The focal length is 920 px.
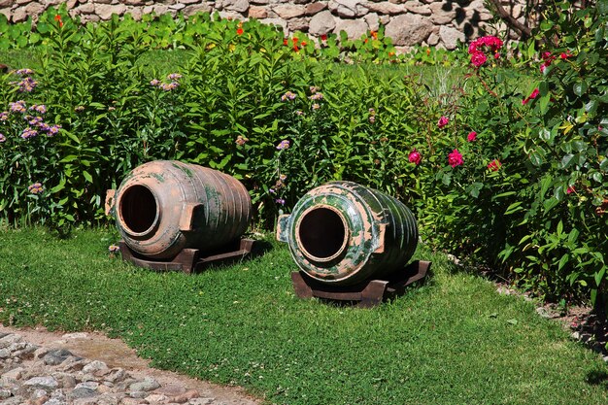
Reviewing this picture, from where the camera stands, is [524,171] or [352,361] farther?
[524,171]

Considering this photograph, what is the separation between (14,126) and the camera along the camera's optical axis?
7.81 m

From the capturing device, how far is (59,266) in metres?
7.05

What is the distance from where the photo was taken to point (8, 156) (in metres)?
7.79

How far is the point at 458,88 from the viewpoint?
720 centimetres

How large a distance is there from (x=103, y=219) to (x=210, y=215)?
161 centimetres

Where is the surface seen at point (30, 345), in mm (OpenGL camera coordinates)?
(-1658, -866, -5562)

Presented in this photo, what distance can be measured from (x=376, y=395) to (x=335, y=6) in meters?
9.33

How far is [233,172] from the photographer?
7895mm

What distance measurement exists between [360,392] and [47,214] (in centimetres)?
416

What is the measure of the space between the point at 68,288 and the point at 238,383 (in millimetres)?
2037

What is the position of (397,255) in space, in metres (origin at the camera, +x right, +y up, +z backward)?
(0.65, -0.37, -6.34)

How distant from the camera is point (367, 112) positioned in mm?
7777

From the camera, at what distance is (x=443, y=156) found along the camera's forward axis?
274 inches

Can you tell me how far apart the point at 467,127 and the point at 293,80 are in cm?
177

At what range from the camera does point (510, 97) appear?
21.1 ft

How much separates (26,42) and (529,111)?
26.9 feet

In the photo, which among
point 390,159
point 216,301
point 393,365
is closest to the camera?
point 393,365

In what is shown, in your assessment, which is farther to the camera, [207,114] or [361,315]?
[207,114]

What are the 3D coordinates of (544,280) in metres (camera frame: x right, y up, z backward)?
(1.67, -0.54, -6.38)

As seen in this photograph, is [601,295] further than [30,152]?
No

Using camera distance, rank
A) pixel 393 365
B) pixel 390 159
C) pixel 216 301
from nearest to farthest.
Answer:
pixel 393 365 < pixel 216 301 < pixel 390 159

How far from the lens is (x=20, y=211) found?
8.02m
